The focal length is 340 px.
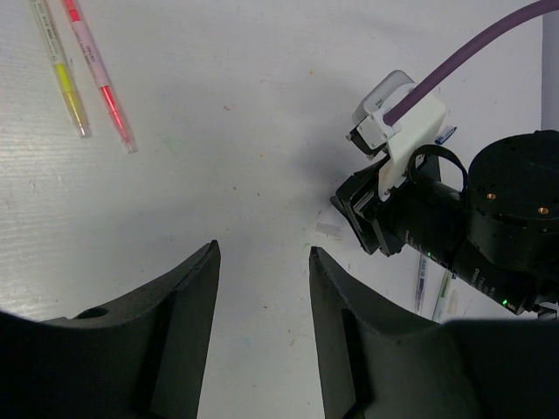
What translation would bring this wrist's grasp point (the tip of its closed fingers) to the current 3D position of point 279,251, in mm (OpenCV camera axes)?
(8, 24, 209)

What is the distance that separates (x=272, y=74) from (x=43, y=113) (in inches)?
7.95

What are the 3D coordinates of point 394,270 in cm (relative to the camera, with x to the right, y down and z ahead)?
(15.1, 7.6, 44.4)

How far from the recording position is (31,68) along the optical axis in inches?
9.68

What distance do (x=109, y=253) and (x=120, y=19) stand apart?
190mm

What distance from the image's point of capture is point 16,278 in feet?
0.817

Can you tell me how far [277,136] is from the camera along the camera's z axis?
1.146 feet

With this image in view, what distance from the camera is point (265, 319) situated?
0.355 metres

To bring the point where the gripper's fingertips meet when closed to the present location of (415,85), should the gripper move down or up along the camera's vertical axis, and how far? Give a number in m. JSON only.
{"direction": "up", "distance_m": 0.099}

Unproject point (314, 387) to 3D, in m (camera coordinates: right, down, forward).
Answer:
(0.041, 0.202, 0.391)

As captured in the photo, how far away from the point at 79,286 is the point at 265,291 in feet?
0.553

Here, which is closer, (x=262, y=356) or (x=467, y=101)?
(x=262, y=356)

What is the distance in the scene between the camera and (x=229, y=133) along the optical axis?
12.73 inches

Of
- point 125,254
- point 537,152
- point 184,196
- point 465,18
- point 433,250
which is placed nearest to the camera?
point 537,152

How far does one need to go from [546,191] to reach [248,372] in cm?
30.1

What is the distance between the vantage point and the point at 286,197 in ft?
1.177

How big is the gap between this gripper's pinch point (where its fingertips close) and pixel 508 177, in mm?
128

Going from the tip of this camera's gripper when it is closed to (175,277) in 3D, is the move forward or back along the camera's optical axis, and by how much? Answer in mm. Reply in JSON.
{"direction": "back", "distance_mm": 46}

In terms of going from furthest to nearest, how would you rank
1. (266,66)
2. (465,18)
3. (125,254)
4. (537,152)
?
1. (465,18)
2. (266,66)
3. (125,254)
4. (537,152)

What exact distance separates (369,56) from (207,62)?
0.668 feet

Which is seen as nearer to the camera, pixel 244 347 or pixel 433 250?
pixel 433 250

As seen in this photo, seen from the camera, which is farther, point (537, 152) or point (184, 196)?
point (184, 196)

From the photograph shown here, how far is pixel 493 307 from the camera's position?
569mm

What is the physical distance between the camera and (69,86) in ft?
0.840

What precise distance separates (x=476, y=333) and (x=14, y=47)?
32.0 centimetres

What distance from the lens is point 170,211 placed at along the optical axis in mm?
301

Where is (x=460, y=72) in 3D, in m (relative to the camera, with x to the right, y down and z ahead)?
(0.264, -0.201, 0.489)
